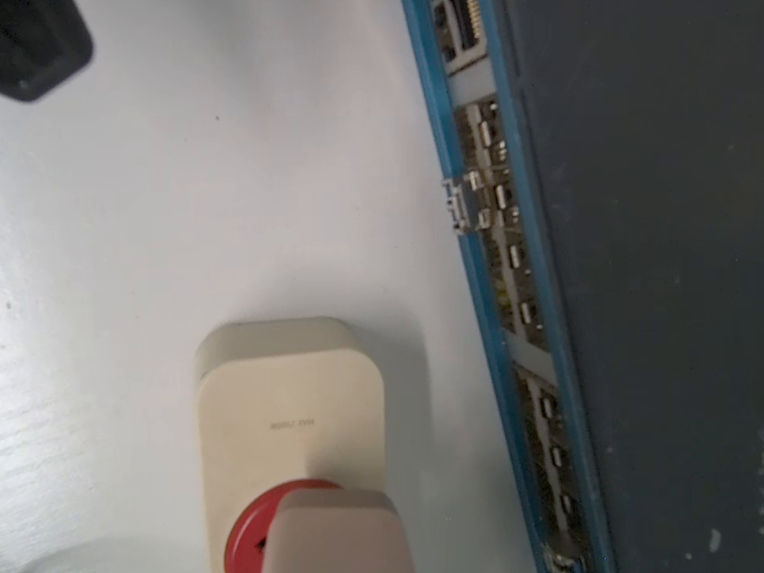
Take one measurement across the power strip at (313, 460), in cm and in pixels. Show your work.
Physical size ≈ 4.4 cm
Edge pixels: (201, 470), (385, 455)
Size in pixels = √((385 − 201)² + (470 − 455)²) = 185 px
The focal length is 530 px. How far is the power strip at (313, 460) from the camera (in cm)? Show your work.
Depth = focal length × physical size ÷ size in pixels = 530 × 4.4 ÷ 185 = 12.6 cm
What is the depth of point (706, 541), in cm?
13.5
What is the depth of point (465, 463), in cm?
16.9
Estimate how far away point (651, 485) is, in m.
0.130
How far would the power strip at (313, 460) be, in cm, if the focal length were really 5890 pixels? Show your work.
Depth = focal length × physical size ÷ size in pixels = 5890 × 4.4 ÷ 185 = 140.1 cm
